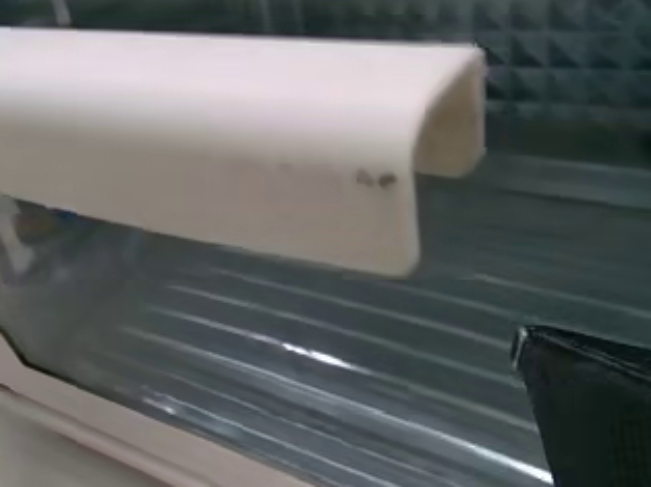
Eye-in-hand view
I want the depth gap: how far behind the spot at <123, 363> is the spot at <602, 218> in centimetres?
4.7

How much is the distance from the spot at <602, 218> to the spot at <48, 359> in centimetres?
20.2

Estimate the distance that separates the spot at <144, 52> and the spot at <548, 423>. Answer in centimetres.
8.7

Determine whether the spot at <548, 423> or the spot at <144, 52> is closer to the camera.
spot at <548, 423>

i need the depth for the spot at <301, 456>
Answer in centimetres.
22.2

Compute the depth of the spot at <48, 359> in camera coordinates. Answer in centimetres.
26.3

